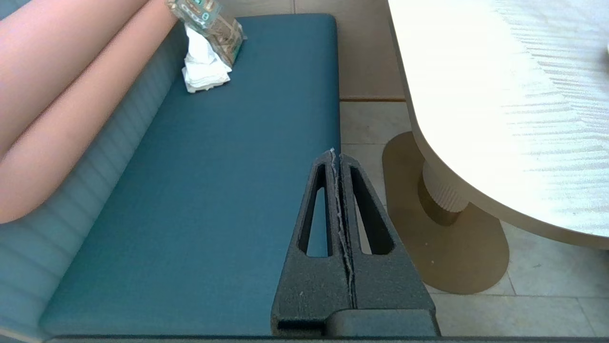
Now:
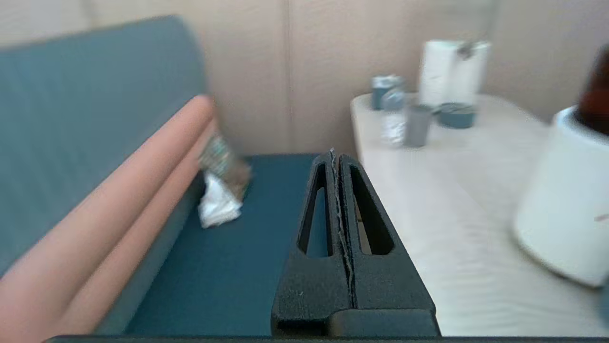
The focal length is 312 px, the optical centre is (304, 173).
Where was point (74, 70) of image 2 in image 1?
out of view
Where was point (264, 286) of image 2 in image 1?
[263, 152]
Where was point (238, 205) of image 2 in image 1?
[228, 66]
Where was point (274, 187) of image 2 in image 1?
[272, 50]
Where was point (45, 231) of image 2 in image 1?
out of view
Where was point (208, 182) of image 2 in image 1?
[190, 35]
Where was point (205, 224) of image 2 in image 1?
[192, 86]
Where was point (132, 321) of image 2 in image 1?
[113, 189]
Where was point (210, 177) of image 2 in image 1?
[192, 29]
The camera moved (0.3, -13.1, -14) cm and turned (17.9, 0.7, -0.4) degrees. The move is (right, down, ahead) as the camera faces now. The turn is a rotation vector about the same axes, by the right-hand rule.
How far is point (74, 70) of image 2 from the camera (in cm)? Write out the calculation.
In image 1: out of view, so can't triangulate
Estimated depth ≈ 62.4 cm
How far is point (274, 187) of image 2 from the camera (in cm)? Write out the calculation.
In image 1: (272, 50)
Lens distortion: small
With the camera's turn undone = (272, 50) rotated by (-17.9, -0.7, 0.4) degrees = (271, 153)
Shift in y = 153 - 187 = -34 px
Pixels from centre = 153 - 173 = -20 px
Depth = (focal length · move down - pixels from centre · move ahead) / shift = (312 · (-13.1) - (-20) · (-14)) / (-34) = (-4087.2 - 280) / (-34) = -4367.2 / (-34) = 128.4 cm
